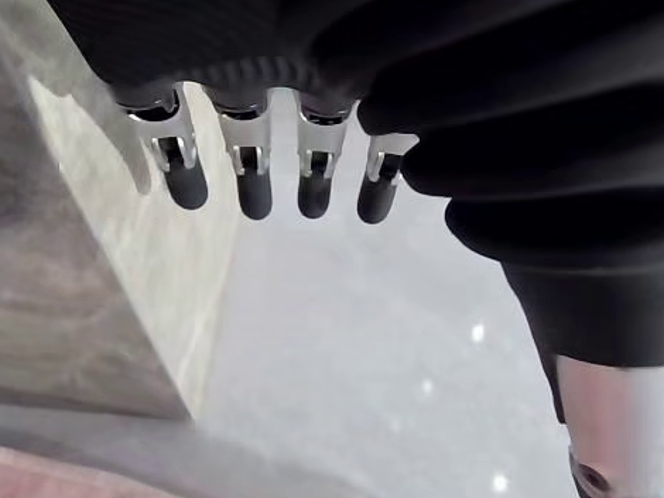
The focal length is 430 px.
* **depth to the spot at (564, 61):** 5.5 cm.
* **the spot at (308, 45) → the spot at (318, 366) length:** 39.8 cm.
* **the spot at (358, 309) depth from viewpoint:** 49.2 cm.
* **real distance the spot at (564, 61) to the spot at (26, 144):** 15.6 cm.
* **nearer to lens (the spot at (598, 37) / the spot at (318, 366)):** The spot at (598, 37).
* **the spot at (26, 144) vs the spot at (495, 418) closest:** The spot at (26, 144).
